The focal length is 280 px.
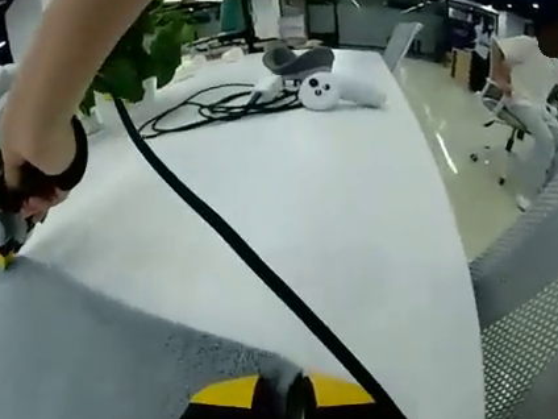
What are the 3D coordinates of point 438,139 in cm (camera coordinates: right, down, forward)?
(142.4, -69.1, 219.0)

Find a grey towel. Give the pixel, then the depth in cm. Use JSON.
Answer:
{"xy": [80, 378], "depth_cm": 11.7}

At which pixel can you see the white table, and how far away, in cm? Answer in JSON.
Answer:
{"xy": [317, 207], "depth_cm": 22.3}

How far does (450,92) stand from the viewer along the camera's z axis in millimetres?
3437

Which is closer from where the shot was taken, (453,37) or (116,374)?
(116,374)

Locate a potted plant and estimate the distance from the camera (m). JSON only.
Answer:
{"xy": [153, 42], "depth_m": 0.401}

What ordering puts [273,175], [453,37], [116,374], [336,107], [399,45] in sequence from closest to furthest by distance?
[116,374] < [273,175] < [336,107] < [399,45] < [453,37]

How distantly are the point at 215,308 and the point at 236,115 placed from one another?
0.336 m

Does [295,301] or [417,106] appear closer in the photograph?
[295,301]

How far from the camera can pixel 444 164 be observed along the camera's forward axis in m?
1.857

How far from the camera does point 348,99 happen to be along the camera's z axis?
1.362 feet

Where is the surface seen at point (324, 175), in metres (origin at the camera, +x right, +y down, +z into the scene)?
(0.042, -0.032, 0.260)

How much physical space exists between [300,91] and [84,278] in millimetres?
387

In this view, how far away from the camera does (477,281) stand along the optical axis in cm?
14.7

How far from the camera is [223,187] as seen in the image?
263 mm

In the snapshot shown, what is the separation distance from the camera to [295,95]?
1.525 feet

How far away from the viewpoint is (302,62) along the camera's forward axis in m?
0.516

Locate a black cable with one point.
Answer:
(242, 249)

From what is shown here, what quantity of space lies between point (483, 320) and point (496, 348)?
22 mm

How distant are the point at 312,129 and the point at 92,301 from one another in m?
0.312

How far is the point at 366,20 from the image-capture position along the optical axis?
466.3 centimetres
